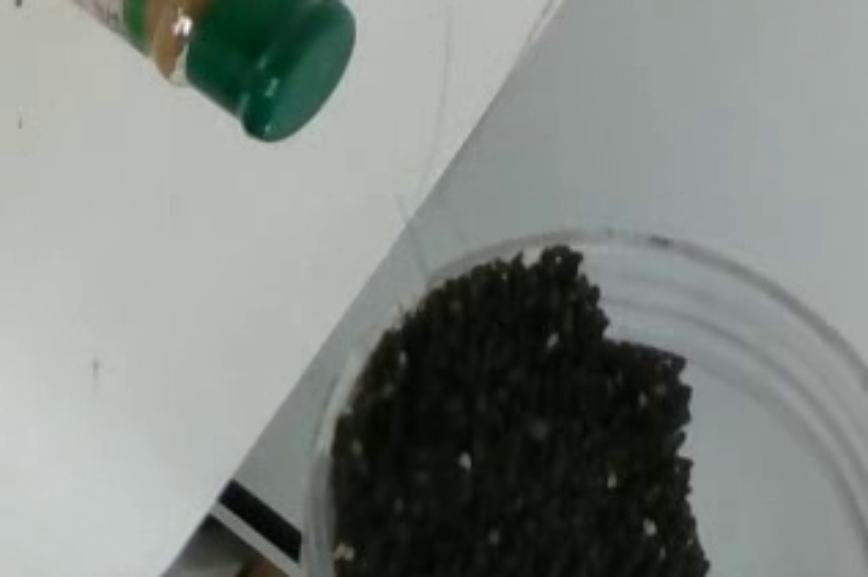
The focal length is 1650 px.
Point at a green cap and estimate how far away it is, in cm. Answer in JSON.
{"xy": [275, 42], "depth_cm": 36.0}
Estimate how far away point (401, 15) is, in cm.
68.5
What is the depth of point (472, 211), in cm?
105.1
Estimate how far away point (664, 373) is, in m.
0.187
